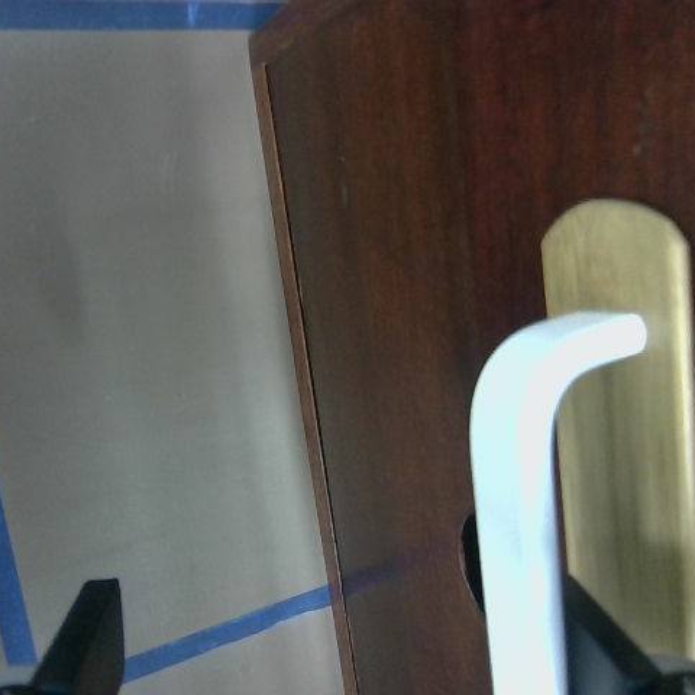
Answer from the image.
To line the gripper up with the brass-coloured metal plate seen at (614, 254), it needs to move 5.3 centimeters right.
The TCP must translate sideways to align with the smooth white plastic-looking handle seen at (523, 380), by 3.2 centimeters right.
